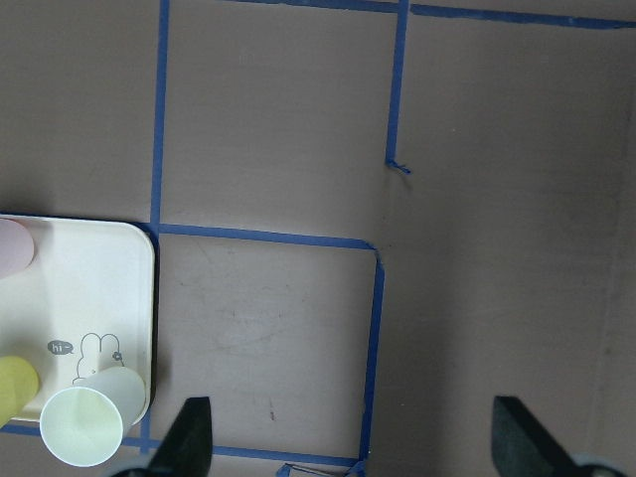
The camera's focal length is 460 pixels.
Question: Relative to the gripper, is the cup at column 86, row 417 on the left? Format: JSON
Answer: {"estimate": true}

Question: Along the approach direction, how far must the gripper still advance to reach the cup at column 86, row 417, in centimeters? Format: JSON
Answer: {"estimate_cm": 30.1}

